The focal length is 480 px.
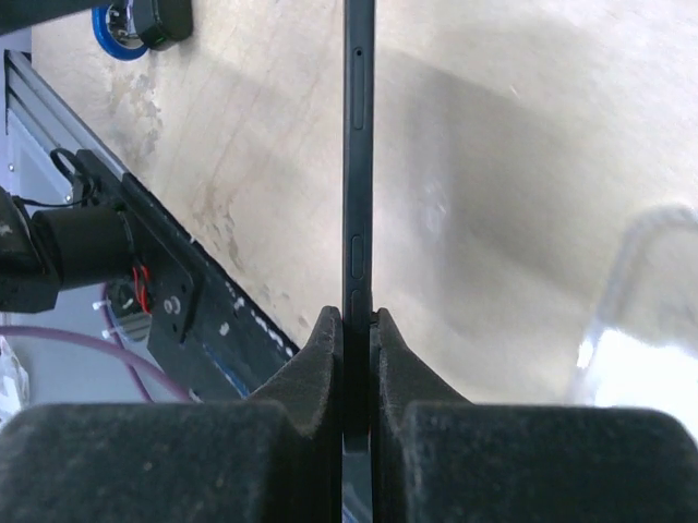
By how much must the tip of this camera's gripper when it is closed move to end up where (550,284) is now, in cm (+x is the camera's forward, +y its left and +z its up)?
(3.3, -7.6, 0.8)

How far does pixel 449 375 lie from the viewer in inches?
8.77

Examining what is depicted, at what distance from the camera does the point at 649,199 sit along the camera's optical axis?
0.155m

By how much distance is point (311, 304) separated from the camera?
10.95 inches

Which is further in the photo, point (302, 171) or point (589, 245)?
point (302, 171)

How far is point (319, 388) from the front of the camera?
0.085 meters

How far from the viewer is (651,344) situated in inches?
6.41

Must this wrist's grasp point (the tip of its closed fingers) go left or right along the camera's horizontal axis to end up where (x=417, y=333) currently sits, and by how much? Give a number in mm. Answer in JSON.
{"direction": "right", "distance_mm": 30}

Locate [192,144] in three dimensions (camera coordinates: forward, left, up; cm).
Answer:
(32.7, 10.7, 8.0)

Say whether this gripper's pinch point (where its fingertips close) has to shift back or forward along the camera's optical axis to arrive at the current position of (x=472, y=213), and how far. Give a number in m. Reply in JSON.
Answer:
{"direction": "forward", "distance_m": 0.050}

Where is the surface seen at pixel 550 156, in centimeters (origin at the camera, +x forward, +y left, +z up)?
(17.4, -7.5, 3.9)

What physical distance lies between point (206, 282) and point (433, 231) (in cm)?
19.4

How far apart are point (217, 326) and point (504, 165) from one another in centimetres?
23.8

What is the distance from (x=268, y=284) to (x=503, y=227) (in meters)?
0.161

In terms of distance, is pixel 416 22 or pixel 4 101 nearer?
pixel 416 22

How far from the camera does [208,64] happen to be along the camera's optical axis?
299mm

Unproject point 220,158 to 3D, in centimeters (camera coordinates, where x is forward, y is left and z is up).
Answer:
(30.9, 8.2, 6.6)

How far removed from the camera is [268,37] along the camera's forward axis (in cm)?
25.9

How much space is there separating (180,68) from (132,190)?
4.65 inches

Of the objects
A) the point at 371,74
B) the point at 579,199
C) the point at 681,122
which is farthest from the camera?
the point at 579,199

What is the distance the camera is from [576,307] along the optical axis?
0.583 ft

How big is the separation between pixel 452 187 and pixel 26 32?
20.82 inches

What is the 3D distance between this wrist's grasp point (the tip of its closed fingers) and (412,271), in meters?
0.082

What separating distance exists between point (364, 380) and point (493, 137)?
0.134m

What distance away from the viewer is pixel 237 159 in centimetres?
29.8

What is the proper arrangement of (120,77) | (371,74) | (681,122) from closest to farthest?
(371,74)
(681,122)
(120,77)
